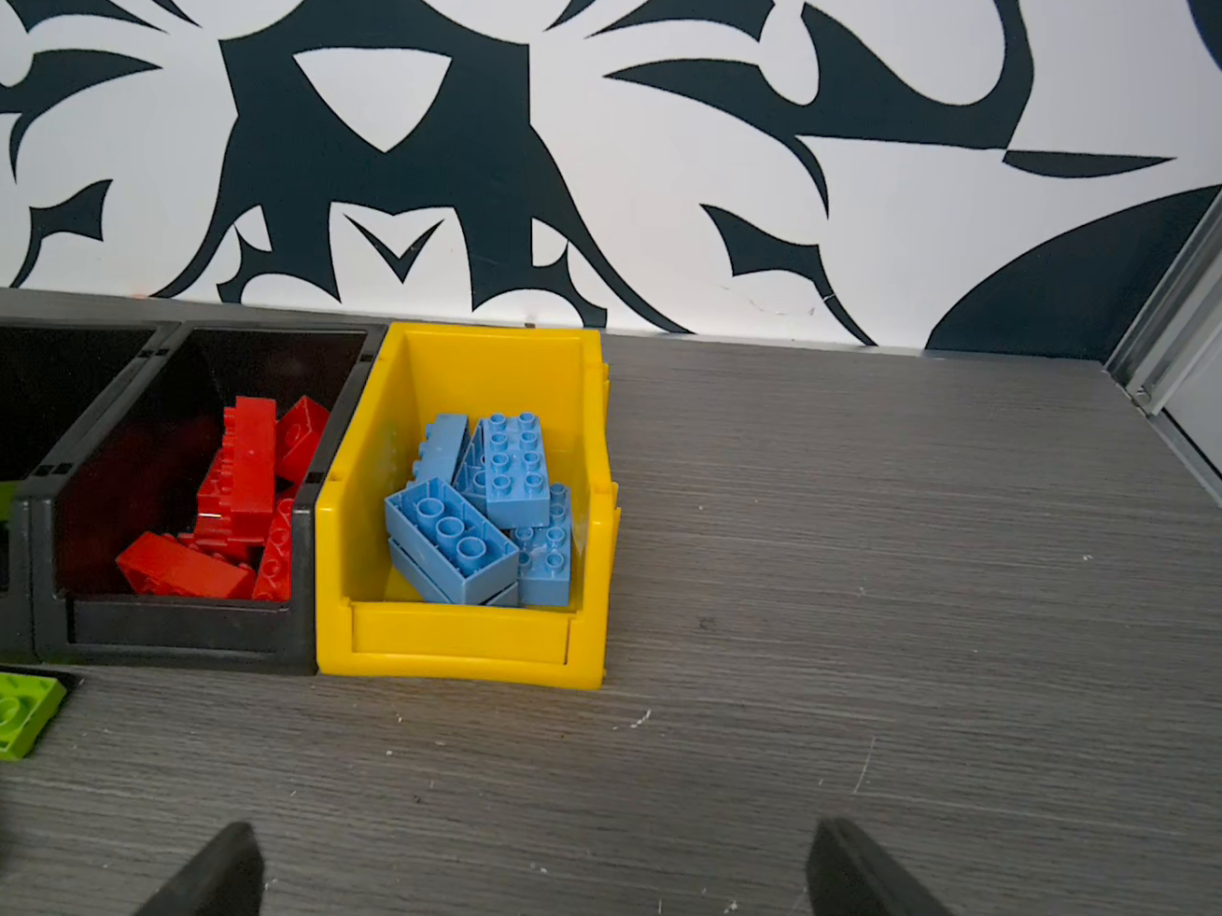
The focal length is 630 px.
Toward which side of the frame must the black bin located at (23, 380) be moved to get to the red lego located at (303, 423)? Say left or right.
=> right
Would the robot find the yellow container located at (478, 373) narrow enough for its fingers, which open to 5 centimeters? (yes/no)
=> no
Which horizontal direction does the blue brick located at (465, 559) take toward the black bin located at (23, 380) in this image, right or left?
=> left
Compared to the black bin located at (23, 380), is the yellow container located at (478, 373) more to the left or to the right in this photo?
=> right
